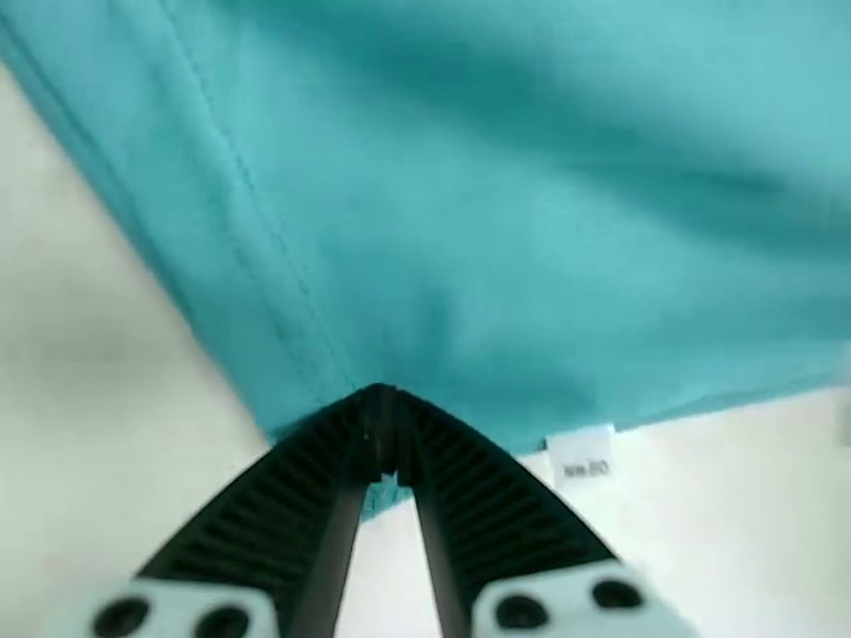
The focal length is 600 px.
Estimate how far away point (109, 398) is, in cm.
12.5
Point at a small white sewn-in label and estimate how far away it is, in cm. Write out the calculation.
Pixel: (581, 460)
Edge pixels: (549, 463), (610, 448)
Apparent span = sqrt((610 - 549)^2 + (463 - 448)^2) = 63 px
Physical span: about 1.4 cm
Distance from the camera = focal length * physical span / apparent span = 600 * 1.4 / 63 = 13.3 cm
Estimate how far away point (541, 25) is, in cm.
9.9
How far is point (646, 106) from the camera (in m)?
0.11
